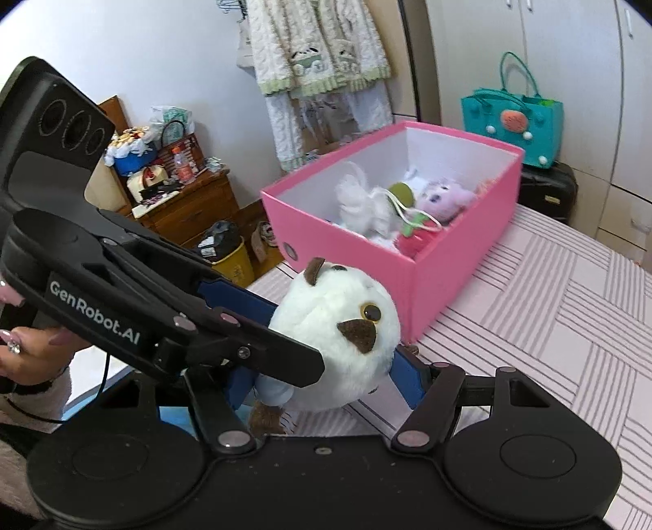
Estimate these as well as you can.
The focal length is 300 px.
The z-distance from the camera to the teal bag at pixel [514, 122] is 652 millimetres.
Along the camera's viewing axis, point [252, 157] is 1657 millimetres out.
The straight-line distance between point [571, 275] and the teal bag at pixel [514, 122] is 623 millimetres.
For the cluttered wooden dresser at pixel [183, 200] versus the open pink box at pixel [428, 285], the deeper object is the cluttered wooden dresser.
Seen from the camera, point [153, 155] lies at a depth of 1166 millimetres.
The camera is separated from point [524, 69] by 642 millimetres.
